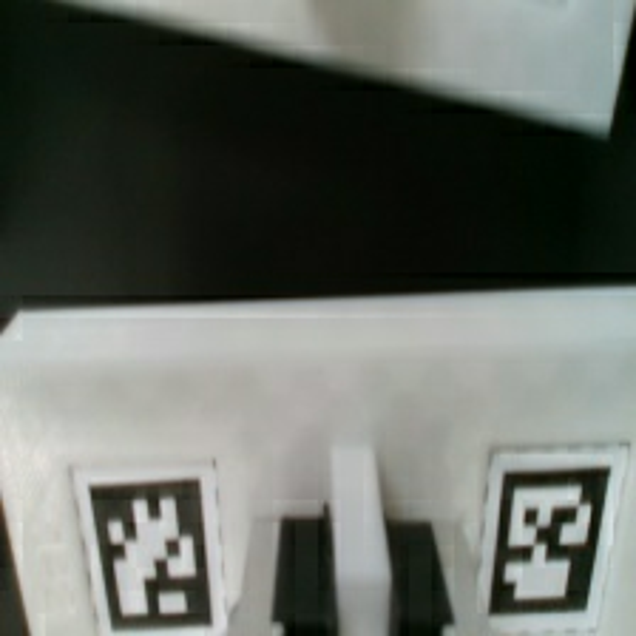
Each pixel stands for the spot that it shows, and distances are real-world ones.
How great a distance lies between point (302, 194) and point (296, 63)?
0.053 ft

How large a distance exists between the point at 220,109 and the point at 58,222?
4.2 centimetres

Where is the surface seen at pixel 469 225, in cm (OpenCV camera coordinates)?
(3.4, -1.1, 10.3)

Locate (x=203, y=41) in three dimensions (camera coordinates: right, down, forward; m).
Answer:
(-0.025, -0.032, 0.095)

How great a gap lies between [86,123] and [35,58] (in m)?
0.012

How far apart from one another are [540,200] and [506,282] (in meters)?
0.013

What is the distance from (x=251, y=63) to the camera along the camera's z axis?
9.5 cm

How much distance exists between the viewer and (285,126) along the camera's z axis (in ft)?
0.323

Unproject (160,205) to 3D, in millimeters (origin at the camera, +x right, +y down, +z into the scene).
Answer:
(-37, -14, 103)

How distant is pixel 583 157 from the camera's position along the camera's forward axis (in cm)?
9.9

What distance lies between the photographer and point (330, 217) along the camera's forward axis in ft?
0.339

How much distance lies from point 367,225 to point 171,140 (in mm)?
45

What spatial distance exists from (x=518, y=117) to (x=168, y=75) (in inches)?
2.97

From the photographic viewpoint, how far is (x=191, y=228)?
0.104 m

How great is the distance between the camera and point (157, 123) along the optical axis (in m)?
0.099

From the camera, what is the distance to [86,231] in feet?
0.344

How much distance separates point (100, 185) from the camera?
0.336 feet

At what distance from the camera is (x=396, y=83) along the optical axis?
0.316 ft
